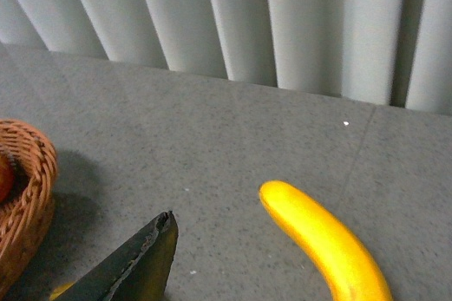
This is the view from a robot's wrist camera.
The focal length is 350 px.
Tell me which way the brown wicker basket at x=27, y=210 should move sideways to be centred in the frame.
right
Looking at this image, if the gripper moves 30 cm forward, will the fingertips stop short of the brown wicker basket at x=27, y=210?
no
